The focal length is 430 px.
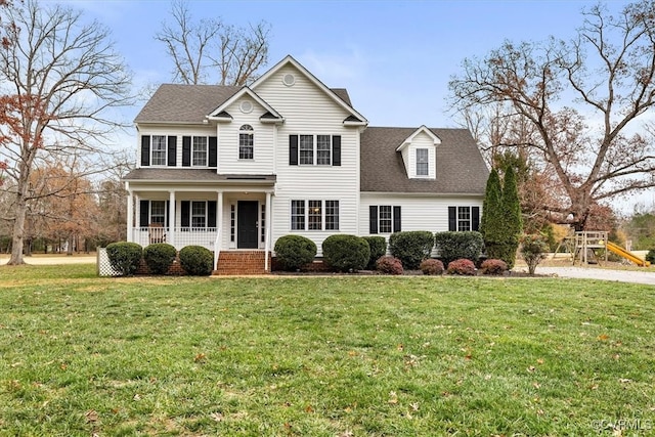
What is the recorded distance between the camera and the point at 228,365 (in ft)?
16.4

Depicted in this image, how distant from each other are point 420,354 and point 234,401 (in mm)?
2562

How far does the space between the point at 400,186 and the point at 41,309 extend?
1486 centimetres

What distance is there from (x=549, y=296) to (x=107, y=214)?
44.7m

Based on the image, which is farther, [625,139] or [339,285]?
[625,139]

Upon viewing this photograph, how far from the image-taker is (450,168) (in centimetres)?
2141

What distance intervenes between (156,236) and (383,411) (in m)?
15.5

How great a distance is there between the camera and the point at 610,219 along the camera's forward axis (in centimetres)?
2809

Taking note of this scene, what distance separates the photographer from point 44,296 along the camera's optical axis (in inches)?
412

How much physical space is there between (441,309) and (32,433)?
7001mm

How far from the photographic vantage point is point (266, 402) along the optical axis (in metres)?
3.98

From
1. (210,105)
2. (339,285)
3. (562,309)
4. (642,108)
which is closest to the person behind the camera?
(562,309)

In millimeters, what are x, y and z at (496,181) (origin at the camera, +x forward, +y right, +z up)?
(19109, 7462, 1623)

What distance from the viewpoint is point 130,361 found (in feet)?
16.8

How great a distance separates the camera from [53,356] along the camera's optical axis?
536 centimetres

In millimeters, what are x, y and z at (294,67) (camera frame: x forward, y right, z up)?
(18703, -1434, 6531)

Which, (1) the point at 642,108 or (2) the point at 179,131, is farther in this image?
(1) the point at 642,108

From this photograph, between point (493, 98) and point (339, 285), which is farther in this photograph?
point (493, 98)

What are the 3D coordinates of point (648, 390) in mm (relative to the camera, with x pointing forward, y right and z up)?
(4301, 3181, -1705)

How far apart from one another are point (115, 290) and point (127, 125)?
1744 centimetres

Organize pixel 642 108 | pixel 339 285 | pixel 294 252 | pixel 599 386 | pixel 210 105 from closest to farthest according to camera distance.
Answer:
pixel 599 386, pixel 339 285, pixel 294 252, pixel 210 105, pixel 642 108

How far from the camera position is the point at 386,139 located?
22469 millimetres

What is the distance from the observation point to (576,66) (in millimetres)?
27078
